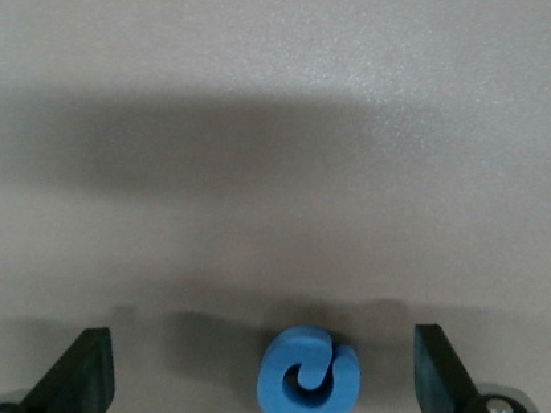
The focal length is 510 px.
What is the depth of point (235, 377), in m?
0.165
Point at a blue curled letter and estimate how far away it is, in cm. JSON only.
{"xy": [311, 405], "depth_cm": 15.9}
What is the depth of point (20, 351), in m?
0.164
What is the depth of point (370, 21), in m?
0.159
